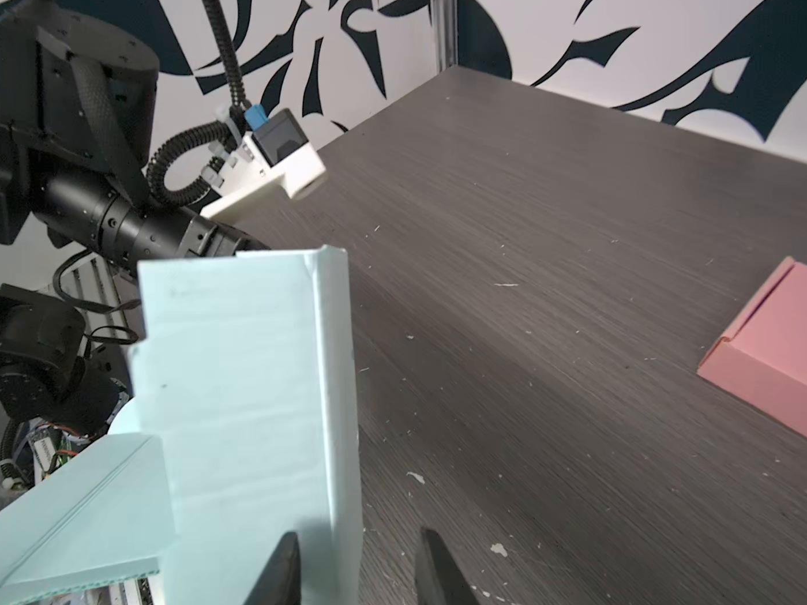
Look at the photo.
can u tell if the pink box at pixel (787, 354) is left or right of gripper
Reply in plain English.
The side of the gripper that the pink box at pixel (787, 354) is on is the right.
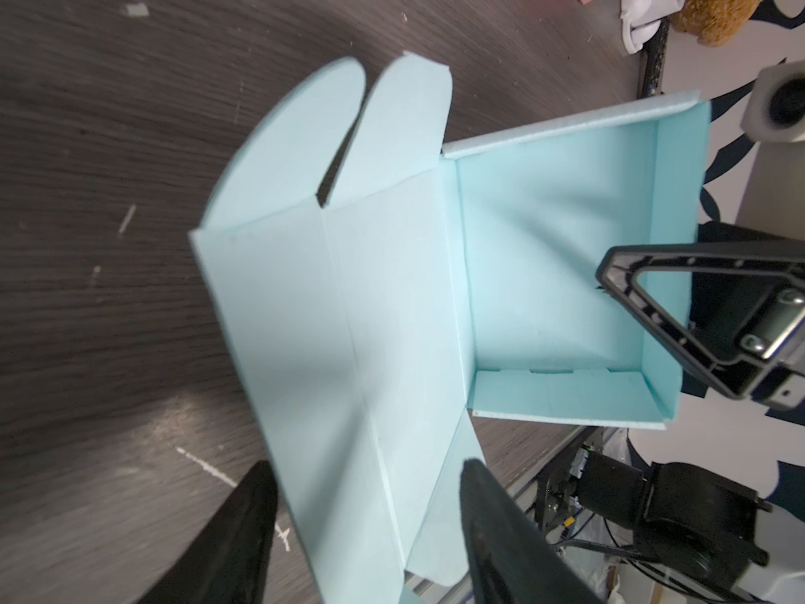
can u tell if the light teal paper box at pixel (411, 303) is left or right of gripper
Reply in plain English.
The side of the gripper that the light teal paper box at pixel (411, 303) is on is the right.
